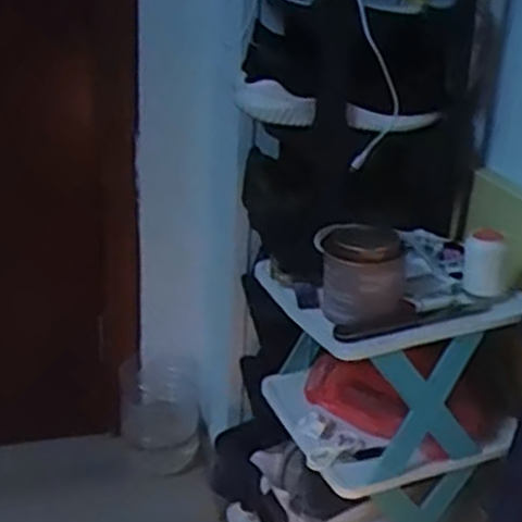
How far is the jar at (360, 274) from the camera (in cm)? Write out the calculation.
Endpoints: (357, 223), (357, 325)
Actual size ≈ 10.8 cm
Size in pixels = 325 - 223 = 102 px
Focal length ≈ 800 px
Distance = focal length · actual size / size in pixels = 800 · 10.8 / 102 = 84.7 cm
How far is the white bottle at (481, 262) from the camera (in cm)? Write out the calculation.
Endpoints: (486, 228), (482, 297)
Actual size ≈ 7.6 cm
Size in pixels = √((486 - 482)² + (297 - 228)²) = 69 px
Distance = focal length · actual size / size in pixels = 800 · 7.6 / 69 = 88.1 cm
